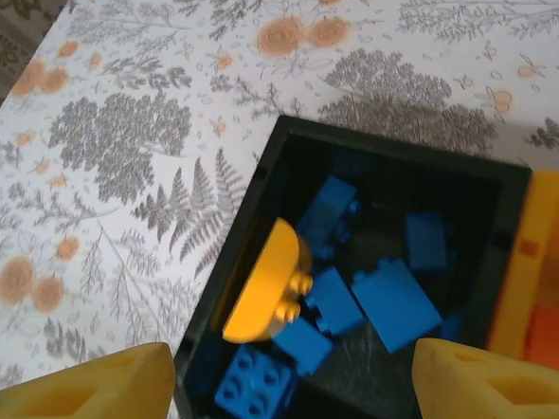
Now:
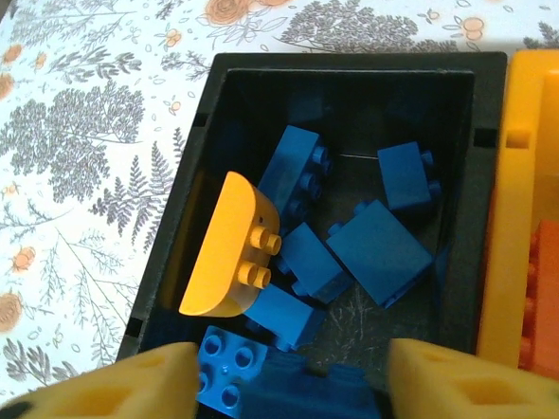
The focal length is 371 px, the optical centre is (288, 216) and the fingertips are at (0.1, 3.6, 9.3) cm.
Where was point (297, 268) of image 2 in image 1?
[323, 308]
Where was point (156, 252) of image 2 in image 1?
[211, 287]
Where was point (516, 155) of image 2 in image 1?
[526, 261]
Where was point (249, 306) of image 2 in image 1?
[277, 333]
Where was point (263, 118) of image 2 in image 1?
[309, 167]
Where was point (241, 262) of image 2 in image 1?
[279, 302]
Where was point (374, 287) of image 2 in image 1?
[387, 336]
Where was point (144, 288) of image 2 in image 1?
[198, 314]
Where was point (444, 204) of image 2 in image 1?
[457, 268]
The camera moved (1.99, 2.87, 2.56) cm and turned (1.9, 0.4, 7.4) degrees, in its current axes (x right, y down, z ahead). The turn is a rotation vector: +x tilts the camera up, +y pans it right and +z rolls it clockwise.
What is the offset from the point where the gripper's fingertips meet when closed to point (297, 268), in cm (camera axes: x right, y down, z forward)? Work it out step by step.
In image 1: (323, 308)
Lens distortion: small
Without the rotation = (323, 308) rotated by (-1.9, -0.4, -7.4) degrees = (333, 316)
Parallax in y = 316 − 268 = 48 px
Pixels from centre = 316 − 216 = 100 px
Depth = (focal length × move down − pixels from centre × move ahead) ÷ parallax = (371 × 2.87 − 100 × 2.56) ÷ 48 = (1064.77 − 256) ÷ 48 = 808.77 ÷ 48 = 16.8 cm
Right of the camera = (x − centre x) × depth ÷ focal length = (297 − 288) × 16.8 ÷ 371 = 0.4 cm
Down from the camera = (y − centre y) × depth ÷ focal length = (268 − 216) × 16.8 ÷ 371 = 2.4 cm
Offset = (right, down, depth) − fingertips = (0.4, 2.4, 16.8) − (0.1, 3.6, 9.3) = (0.3, -1.2, 7.5) cm
Between the fingers? no
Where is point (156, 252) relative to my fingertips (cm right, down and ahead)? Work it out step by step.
In image 1: (211, 287)
Lens distortion: small
Without the rotation = (211, 287) rotated by (-1.9, -0.4, -7.4) degrees = (218, 310)
Parallax in x = 218 − 156 = 62 px
Pixels from centre = 218 − 288 = -70 px
Depth = (focal length × move right − pixels from centre × move ahead) ÷ parallax = (371 × 1.99 − (-70) × 2.56) ÷ 62 = (738.29 − (-179.2)) ÷ 62 = 917.49 ÷ 62 = 14.8 cm
Right of the camera = (x − centre x) × depth ÷ focal length = (156 − 288) × 14.8 ÷ 371 = -5.3 cm
Down from the camera = (y − centre y) × depth ÷ focal length = (252 − 216) × 14.8 ÷ 371 = 1.4 cm
Offset = (right, down, depth) − fingertips = (-5.3, 1.4, 14.8) − (0.1, 3.6, 9.3) = (-5.4, -2.2, 5.5) cm
Between the fingers? no
